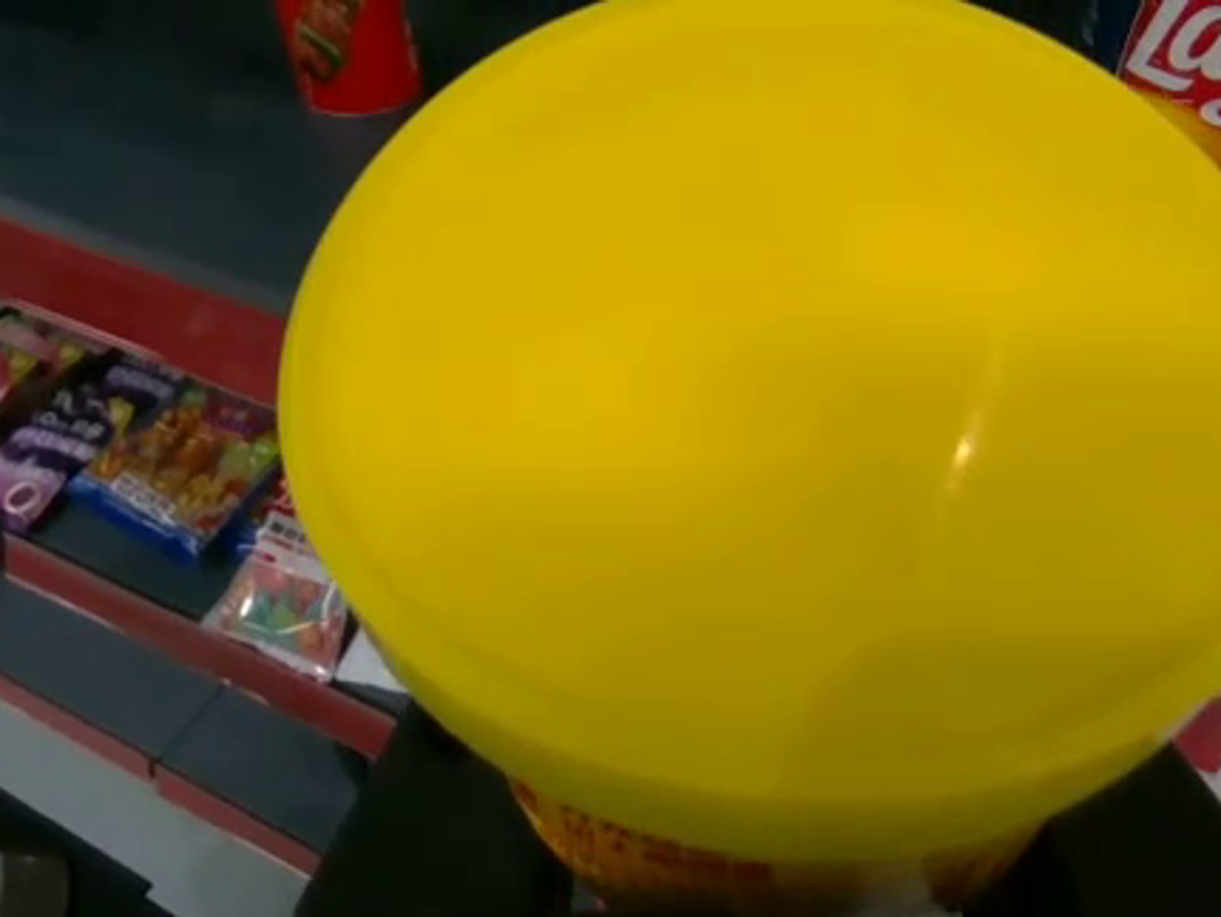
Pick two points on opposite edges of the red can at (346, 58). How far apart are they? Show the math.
Actual span ≈ 5.9 cm
Edge pixels: (291, 58), (413, 58)
Apparent span = 413 - 291 = 122 px
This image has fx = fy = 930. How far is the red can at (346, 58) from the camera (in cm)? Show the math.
Distance = focal length · actual span / apparent span = 930 · 5.9 / 122 = 45.0 cm
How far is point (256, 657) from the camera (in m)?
0.754
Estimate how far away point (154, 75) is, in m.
0.517
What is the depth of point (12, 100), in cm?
49.8
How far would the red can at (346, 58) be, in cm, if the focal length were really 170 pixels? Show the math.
Distance = focal length · actual span / apparent span = 170 · 5.9 / 122 = 8.2 cm
